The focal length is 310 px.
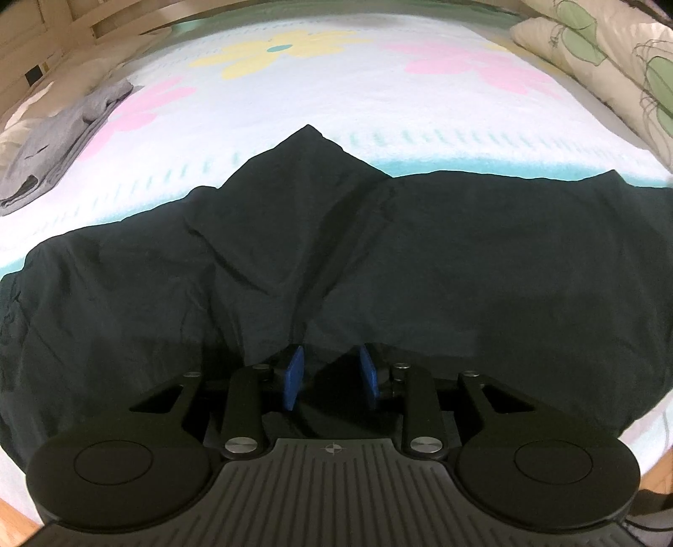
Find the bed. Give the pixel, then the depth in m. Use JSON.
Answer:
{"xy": [337, 97], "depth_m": 0.330}

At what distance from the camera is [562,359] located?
6.07 inches

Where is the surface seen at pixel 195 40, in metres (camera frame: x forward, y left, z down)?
(0.621, 0.386, -0.681)

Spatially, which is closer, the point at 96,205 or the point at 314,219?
the point at 314,219

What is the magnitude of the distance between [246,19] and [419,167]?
2.967ft

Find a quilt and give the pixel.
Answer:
[610, 72]

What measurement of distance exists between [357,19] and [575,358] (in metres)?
0.858

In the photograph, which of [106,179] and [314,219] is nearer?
[314,219]

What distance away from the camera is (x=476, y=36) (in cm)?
54.0

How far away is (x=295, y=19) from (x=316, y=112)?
2.013ft

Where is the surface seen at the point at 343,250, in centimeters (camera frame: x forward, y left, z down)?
(19.1, -0.5, -2.0)

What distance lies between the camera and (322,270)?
0.593 feet

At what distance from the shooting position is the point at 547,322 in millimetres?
168

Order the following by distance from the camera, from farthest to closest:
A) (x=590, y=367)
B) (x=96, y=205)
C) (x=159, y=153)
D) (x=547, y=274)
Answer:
(x=159, y=153) → (x=96, y=205) → (x=547, y=274) → (x=590, y=367)

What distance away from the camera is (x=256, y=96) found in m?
0.349

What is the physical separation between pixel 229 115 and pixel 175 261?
23.5 cm

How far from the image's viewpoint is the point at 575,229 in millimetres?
208

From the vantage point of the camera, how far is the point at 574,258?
0.193 m

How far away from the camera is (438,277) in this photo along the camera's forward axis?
18.4 centimetres
